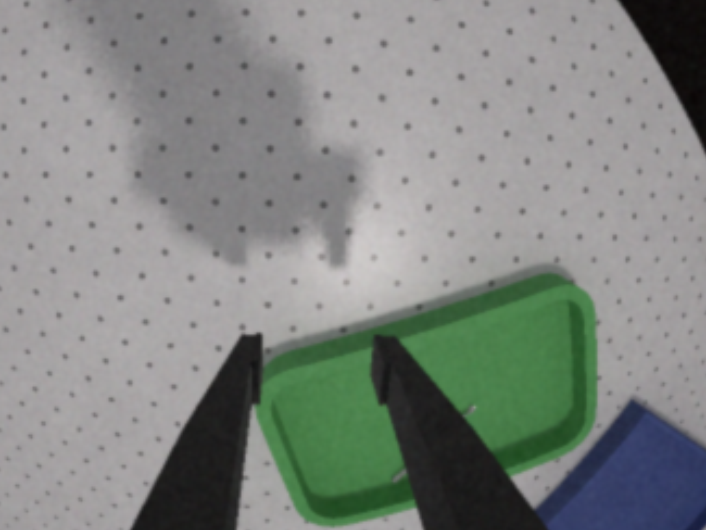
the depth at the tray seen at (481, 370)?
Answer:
Approximately 9.1 in
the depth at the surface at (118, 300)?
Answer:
Approximately 8.0 in
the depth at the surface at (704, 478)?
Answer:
Approximately 11.7 in
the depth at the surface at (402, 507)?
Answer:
Approximately 9.3 in
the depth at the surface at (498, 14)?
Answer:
Approximately 7.3 in
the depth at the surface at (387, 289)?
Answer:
Approximately 8.5 in
